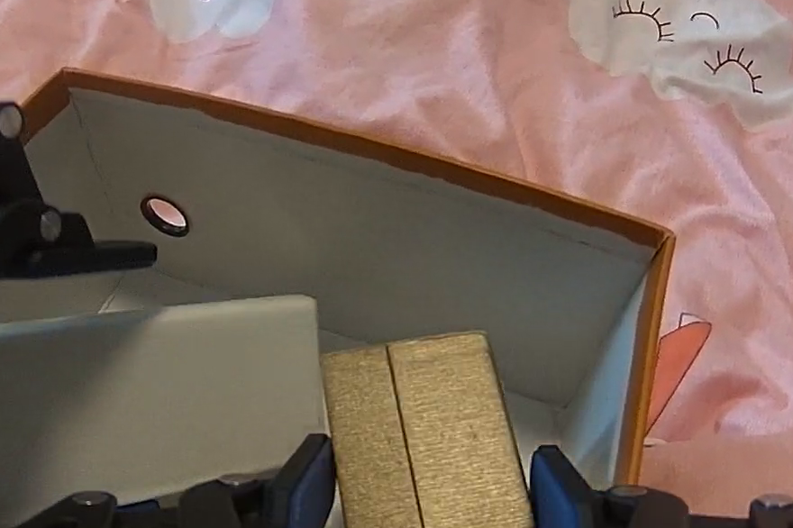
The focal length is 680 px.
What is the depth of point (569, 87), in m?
0.376
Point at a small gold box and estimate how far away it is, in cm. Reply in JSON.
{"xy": [429, 471], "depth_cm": 12.9}
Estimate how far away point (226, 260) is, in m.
0.269
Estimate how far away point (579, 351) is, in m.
0.241
